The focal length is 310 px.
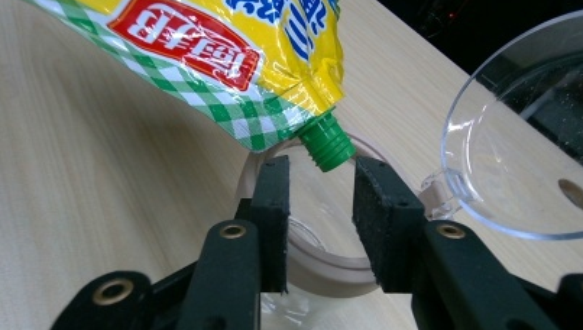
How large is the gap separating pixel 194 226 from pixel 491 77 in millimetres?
178

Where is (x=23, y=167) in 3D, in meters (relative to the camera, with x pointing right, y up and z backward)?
(-0.161, -0.001, -0.188)

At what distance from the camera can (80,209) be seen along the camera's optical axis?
0.18 m

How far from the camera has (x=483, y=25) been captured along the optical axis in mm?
1659

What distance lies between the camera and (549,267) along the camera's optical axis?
28.2 cm

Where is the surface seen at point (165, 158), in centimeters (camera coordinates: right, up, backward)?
(-8.9, 0.5, -22.4)

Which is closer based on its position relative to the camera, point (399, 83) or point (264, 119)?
point (264, 119)

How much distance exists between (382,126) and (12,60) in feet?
1.06

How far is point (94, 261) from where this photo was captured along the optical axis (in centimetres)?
16.9

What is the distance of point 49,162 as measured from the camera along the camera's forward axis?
0.20m

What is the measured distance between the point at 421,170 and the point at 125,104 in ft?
0.89

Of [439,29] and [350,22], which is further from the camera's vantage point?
[439,29]

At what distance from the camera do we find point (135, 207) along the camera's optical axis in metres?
0.19

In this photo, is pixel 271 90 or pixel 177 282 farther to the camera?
pixel 271 90

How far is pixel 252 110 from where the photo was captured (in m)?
0.11

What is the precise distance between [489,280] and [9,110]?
0.903 ft

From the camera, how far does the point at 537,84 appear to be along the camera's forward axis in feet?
0.41
